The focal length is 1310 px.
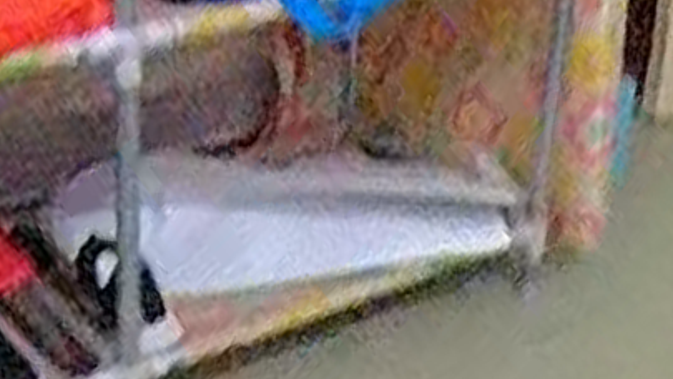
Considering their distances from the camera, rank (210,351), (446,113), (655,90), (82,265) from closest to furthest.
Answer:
(210,351)
(82,265)
(446,113)
(655,90)

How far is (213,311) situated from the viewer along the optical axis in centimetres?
154.5

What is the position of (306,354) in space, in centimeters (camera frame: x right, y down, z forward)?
(-3.6, 19.9, 156.7)

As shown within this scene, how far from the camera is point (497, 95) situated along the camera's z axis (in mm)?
1780

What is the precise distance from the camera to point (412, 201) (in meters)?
1.732

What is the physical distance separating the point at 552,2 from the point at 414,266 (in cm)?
37.5

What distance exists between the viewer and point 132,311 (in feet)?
4.849

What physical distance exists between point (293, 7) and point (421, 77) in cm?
49.8

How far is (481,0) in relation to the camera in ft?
5.732

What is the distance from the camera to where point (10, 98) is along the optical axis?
4.638ft

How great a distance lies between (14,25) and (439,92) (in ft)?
2.626

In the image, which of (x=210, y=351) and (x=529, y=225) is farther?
(x=529, y=225)

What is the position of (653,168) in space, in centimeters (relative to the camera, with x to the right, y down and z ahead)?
(57.8, -3.8, 238.4)

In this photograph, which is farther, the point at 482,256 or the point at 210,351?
the point at 482,256

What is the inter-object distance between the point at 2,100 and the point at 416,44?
2.095 feet

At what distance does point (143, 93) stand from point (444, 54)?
582 mm

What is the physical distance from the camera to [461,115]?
5.997 ft

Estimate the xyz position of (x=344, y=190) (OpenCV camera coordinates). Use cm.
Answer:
(1.1, 0.1, 172.8)

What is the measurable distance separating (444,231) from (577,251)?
201mm

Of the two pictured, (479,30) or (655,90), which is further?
(655,90)

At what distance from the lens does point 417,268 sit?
1.659 m

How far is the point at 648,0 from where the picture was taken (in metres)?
2.308

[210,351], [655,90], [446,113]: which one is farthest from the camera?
[655,90]
